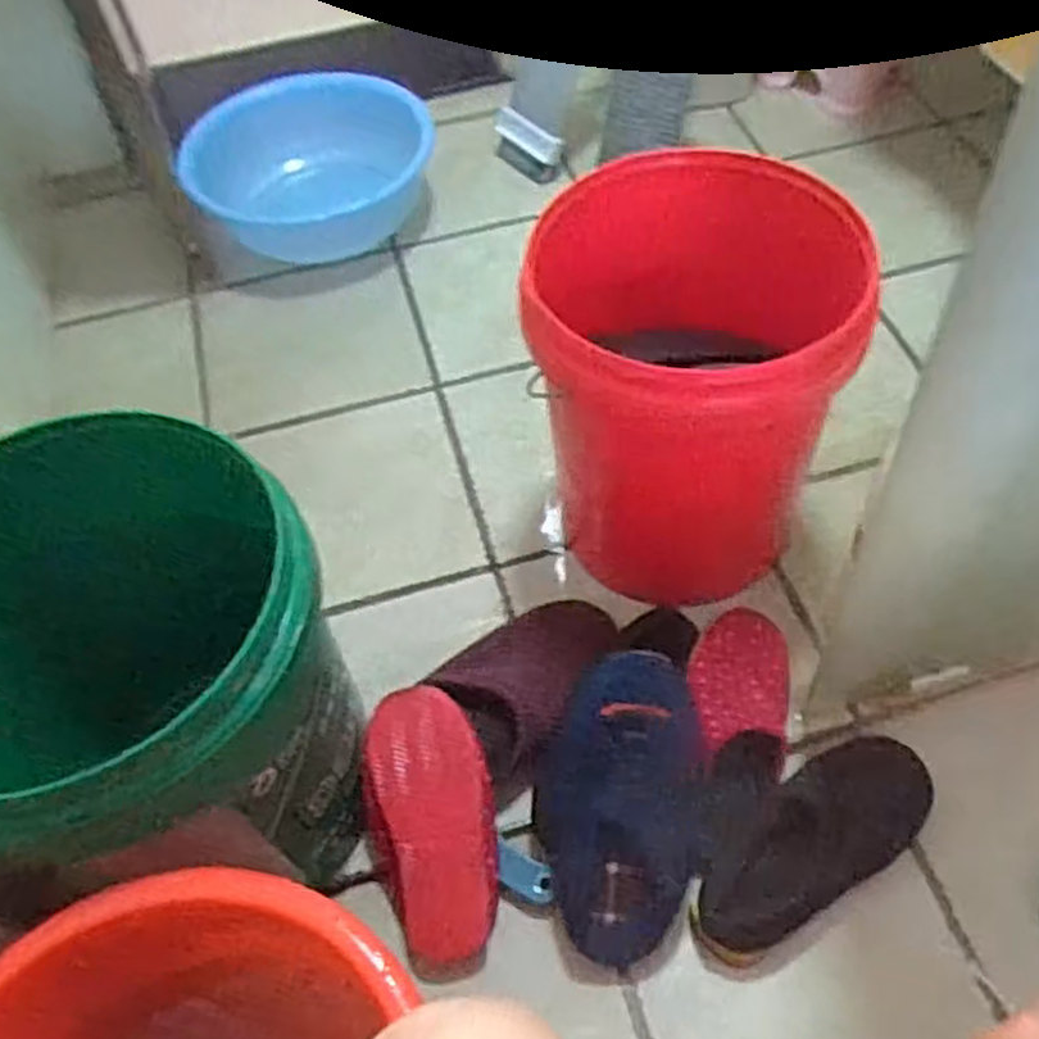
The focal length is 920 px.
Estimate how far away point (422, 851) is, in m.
0.806
